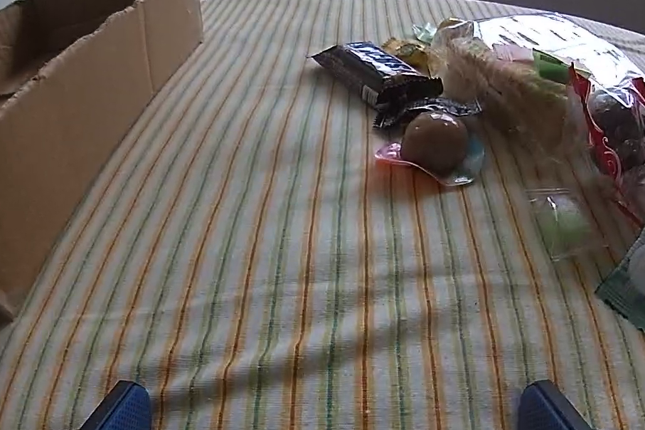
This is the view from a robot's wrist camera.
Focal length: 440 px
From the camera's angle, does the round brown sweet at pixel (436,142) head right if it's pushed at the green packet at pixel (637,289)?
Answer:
yes
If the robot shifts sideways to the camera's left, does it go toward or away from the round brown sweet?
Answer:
away from
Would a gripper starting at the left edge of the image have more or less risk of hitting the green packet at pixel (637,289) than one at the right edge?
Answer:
less
